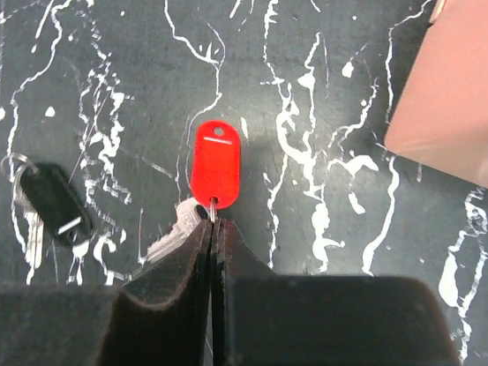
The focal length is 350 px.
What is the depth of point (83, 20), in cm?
17.7
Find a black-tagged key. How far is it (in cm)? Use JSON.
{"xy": [56, 205], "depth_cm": 17.9}
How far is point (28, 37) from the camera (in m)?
0.179
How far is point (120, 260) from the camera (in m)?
0.184
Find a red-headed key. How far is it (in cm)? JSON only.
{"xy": [214, 173], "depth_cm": 15.0}
